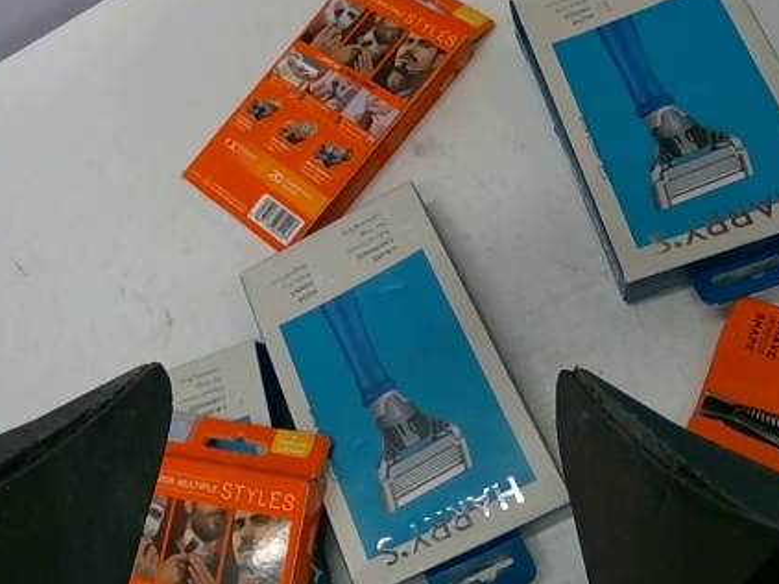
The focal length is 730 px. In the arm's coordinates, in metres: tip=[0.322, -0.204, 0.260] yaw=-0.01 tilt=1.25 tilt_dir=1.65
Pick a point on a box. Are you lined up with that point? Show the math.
Box: at (645, 43)
Going straight down, the gripper lands at: (502, 484)
Gap right in the picture: about 0.087 m
Gap up in the picture: about 0.230 m
Picture right, in the arm's axes = (cos(yaw), sin(yaw)) = (cos(-0.01), sin(-0.01)) = (1.000, -0.010)
Picture up, in the arm's axes = (-sin(yaw), cos(yaw)) = (0.010, 1.000)
Move = gap right * picture right + gap up * picture up = 0.087 * (1.000, -0.010) + 0.230 * (0.010, 1.000) = (0.089, 0.229) m
Goal = tip + move = (0.322, -0.204) + (0.089, 0.229) = (0.411, 0.025) m
Distance to move = sqrt(0.089^2 + 0.229^2) = 0.246 m
Lined up (within 0.02 m)? 0.246 >= 0.02, so no
